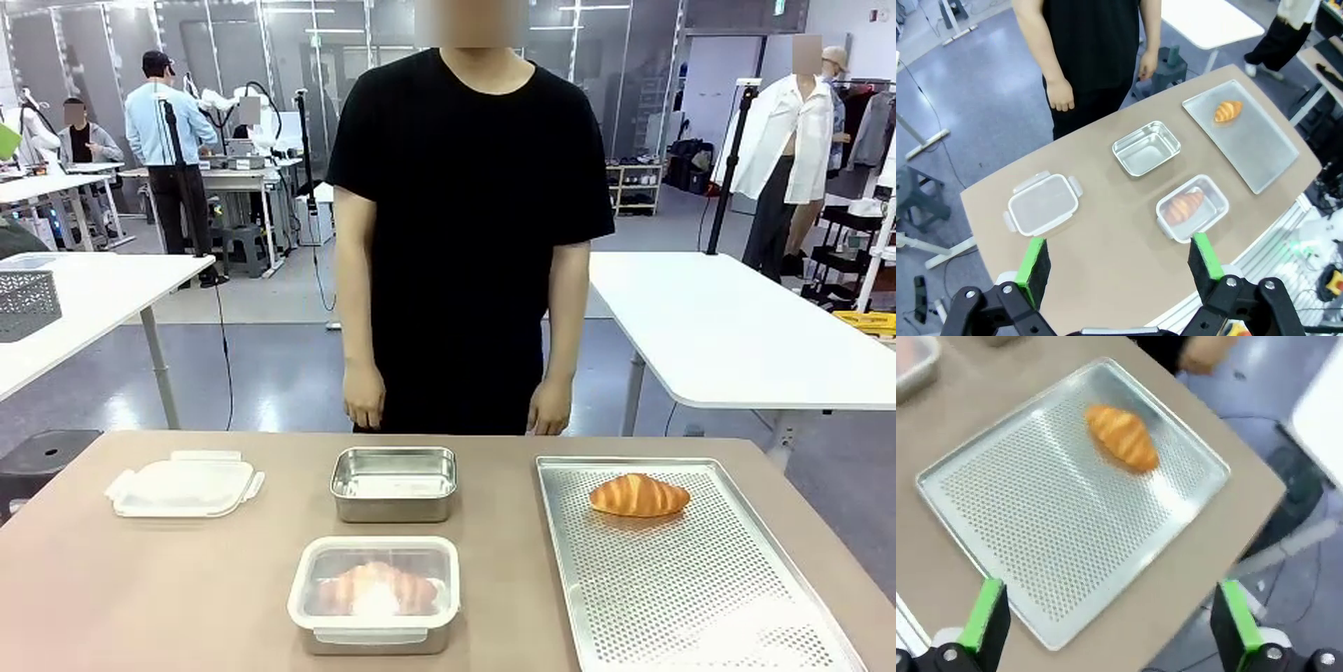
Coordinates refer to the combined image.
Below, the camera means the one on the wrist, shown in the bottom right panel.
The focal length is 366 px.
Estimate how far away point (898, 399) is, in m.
0.515
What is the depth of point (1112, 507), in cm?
53.2
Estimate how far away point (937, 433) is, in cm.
52.4
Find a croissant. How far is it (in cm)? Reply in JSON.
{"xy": [1123, 436], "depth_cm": 53.9}
